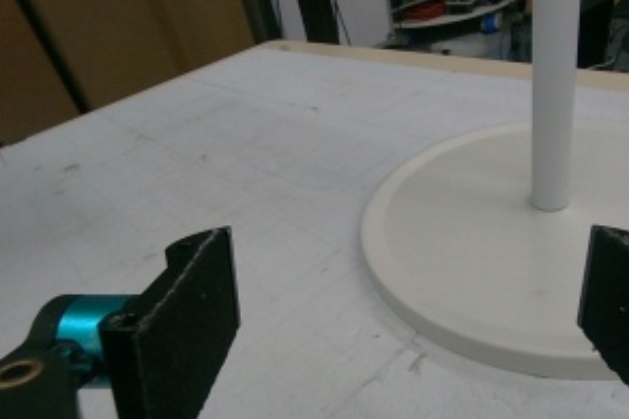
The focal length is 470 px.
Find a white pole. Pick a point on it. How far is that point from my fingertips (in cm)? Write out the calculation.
Where the fingertips would meet: pixel (396, 263), depth ≈ 11.2 cm
White pole: pixel (546, 84), depth ≈ 20.9 cm
Forward = object depth - fingertip depth = 20.9 - 11.2 = 9.7 cm
Right of the fingertips ≈ 7.5 cm
Down from the fingertips ≈ -7.4 cm
Straight-line distance = √(forward² + right² + down²) = √(9.7² + 7.5² + (-7.4)²) = 14.3 cm
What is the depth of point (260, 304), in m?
0.247
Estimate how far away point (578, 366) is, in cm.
17.2
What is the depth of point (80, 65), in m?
1.465
